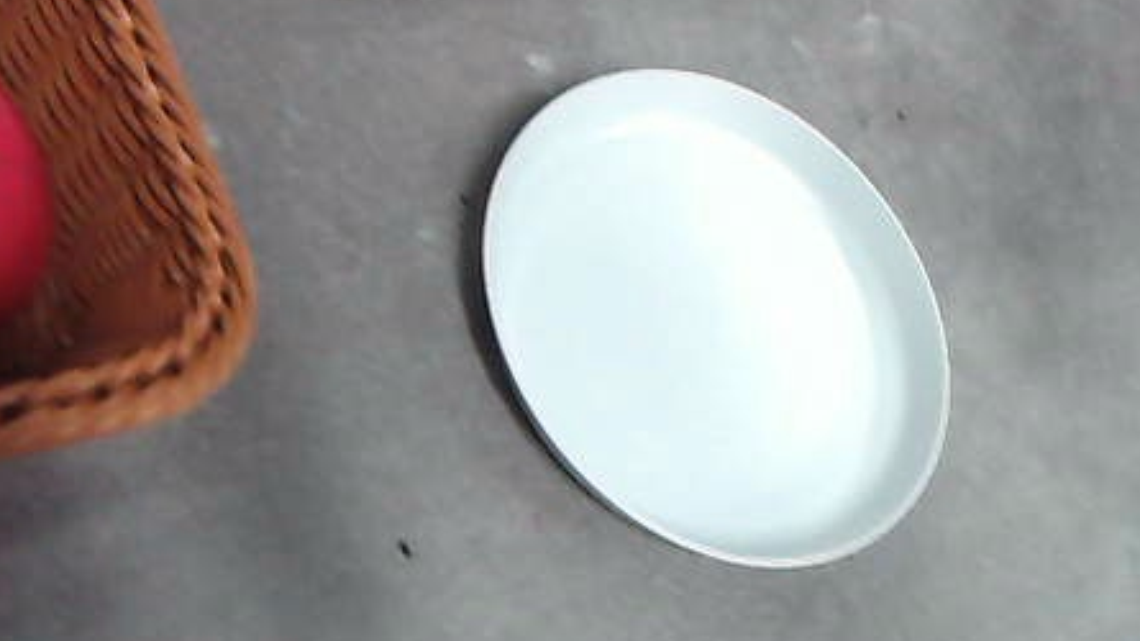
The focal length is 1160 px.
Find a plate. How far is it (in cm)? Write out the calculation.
Pixel: (716, 319)
Endpoints: (551, 102), (877, 537)
Size in the image = sqrt((877 - 551)^2 + (537 - 102)^2) = 544 px
Physical size: about 18.8 cm
Depth = focal length * physical size / size in the image = 1160 * 18.8 / 544 = 40.1 cm
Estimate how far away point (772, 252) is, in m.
0.444
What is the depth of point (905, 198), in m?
0.496
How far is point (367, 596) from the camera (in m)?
0.330
